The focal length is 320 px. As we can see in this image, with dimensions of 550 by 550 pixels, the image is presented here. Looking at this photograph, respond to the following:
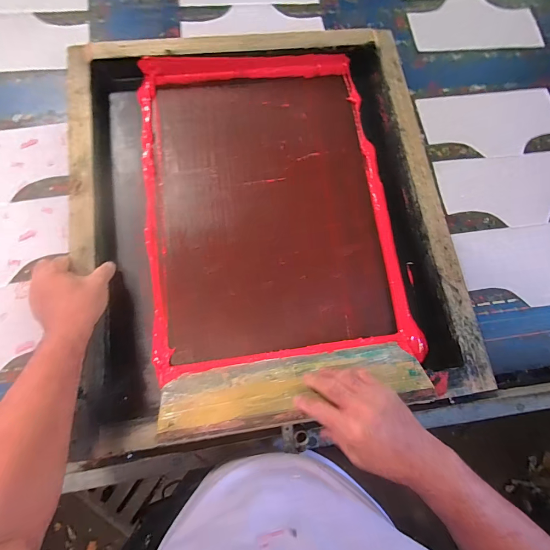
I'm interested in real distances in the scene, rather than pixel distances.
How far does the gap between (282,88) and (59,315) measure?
591 mm

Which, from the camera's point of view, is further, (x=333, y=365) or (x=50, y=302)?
(x=333, y=365)

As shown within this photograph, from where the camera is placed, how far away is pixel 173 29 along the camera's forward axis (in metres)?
0.695

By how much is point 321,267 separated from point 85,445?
44.7cm

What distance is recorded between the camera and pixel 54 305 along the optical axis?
0.419m

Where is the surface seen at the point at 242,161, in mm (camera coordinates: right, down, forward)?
(-63, -221, 615)

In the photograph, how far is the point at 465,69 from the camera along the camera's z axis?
712mm

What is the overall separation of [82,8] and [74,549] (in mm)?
1800

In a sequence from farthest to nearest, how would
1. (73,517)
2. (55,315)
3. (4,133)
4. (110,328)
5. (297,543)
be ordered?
(73,517) > (4,133) > (110,328) > (55,315) > (297,543)

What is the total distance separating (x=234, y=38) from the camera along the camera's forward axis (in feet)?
2.041

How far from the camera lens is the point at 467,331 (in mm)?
522

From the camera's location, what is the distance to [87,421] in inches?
17.70

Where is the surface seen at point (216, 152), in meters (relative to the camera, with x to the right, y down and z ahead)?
(-0.113, -0.238, 0.615)

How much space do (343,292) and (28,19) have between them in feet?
2.847

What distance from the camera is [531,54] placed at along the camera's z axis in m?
0.764

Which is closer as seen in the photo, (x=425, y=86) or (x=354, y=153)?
(x=354, y=153)

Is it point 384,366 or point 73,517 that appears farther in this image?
point 73,517

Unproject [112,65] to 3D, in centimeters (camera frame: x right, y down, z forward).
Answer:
(-30.9, -39.9, 60.2)

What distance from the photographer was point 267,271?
55.1cm

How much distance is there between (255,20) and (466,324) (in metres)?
0.757

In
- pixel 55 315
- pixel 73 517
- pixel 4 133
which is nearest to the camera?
pixel 55 315

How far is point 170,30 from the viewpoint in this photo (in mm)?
694

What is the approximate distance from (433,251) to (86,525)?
1665mm
